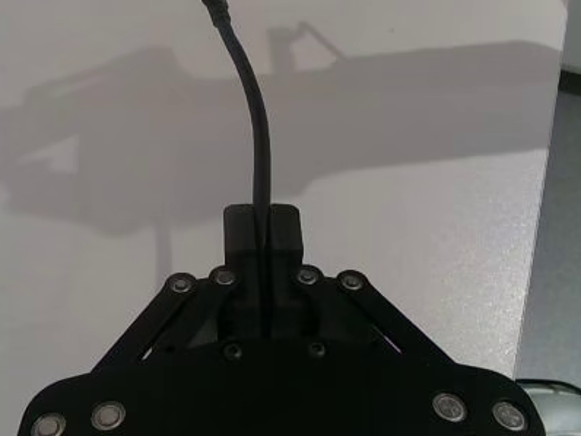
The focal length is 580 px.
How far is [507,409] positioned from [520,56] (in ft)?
0.786

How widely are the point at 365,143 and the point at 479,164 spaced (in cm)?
5.2

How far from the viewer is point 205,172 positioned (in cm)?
26.6

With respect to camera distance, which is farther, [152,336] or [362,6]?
[362,6]

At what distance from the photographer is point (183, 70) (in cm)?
29.4

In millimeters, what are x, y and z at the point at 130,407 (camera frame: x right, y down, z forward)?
(-29, 34, 103)

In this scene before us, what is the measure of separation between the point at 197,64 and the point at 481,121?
0.476 feet

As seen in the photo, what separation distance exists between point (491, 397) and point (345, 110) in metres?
0.193

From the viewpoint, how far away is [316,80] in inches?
11.51

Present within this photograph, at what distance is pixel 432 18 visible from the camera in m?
0.314

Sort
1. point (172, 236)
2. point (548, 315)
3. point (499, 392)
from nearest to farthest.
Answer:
1. point (499, 392)
2. point (172, 236)
3. point (548, 315)

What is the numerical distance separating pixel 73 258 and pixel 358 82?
16.2 cm

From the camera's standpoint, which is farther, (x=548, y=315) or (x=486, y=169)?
(x=548, y=315)

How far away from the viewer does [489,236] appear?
255 mm

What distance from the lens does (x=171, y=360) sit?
0.113m

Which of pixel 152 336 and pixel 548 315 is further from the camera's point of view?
pixel 548 315

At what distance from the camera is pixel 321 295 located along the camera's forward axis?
0.150 m

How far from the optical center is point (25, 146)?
0.885 ft

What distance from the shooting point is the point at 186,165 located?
0.879 feet

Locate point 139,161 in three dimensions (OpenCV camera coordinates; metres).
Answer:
(-0.072, -0.027, 0.269)

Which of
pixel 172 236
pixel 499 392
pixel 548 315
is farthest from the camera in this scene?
pixel 548 315

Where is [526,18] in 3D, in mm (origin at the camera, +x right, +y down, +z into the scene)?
(127, -108, 314)

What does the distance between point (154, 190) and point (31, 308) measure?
7.3cm
